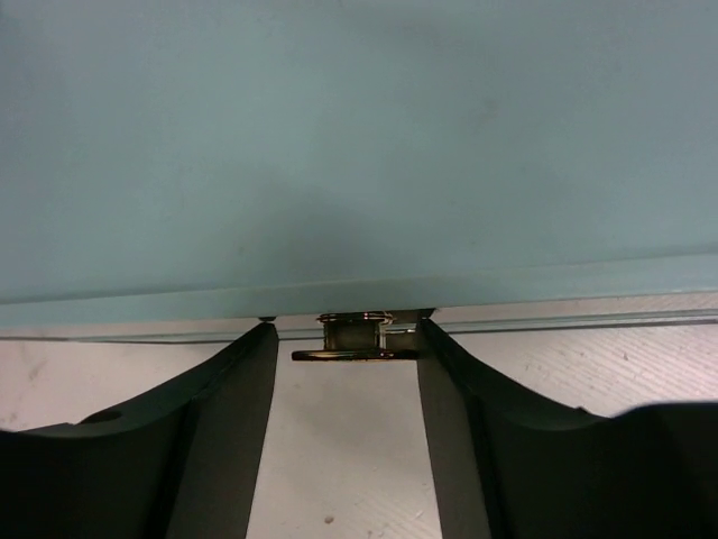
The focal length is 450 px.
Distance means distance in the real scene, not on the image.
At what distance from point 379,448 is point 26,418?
10.68 inches

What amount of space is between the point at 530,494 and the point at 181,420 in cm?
5.3

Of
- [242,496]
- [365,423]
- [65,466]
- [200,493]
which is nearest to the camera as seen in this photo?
[65,466]

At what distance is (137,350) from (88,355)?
0.044 m

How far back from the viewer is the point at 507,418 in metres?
0.069

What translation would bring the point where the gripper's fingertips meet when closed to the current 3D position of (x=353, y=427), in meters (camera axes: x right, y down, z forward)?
(0.001, 0.072, 0.112)

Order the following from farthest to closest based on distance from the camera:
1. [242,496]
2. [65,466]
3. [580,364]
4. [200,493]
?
[580,364]
[242,496]
[200,493]
[65,466]

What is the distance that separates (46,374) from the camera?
0.330 meters

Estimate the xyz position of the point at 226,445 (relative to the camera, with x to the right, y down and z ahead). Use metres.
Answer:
(-0.027, 0.035, 0.090)

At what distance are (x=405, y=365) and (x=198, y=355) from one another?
0.462ft

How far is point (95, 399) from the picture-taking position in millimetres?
314

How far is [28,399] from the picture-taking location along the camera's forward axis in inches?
12.99

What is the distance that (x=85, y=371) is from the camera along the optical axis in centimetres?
32.0

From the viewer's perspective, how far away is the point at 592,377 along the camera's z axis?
23.2 centimetres

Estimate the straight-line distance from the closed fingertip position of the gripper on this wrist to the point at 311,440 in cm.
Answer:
14.5

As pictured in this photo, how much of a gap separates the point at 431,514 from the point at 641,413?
241 mm

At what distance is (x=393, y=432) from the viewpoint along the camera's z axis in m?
0.254

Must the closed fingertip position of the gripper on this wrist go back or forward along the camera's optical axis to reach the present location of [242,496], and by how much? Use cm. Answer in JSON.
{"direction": "back", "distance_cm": 4.8}

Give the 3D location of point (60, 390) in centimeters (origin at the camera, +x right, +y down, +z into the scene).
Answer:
(-22.2, 8.7, 32.3)

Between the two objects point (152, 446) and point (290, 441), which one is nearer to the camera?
point (152, 446)

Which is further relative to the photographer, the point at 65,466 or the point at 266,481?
the point at 266,481

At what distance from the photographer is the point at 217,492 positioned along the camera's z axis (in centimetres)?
8.4

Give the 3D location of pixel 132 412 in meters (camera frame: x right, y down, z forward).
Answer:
(-0.039, 0.024, 0.075)

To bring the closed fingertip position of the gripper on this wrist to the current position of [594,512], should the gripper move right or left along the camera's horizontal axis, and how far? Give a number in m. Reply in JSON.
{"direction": "right", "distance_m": 0.026}

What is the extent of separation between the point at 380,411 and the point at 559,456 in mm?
219

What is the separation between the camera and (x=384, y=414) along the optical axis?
25.8 centimetres

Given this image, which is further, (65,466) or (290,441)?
(290,441)
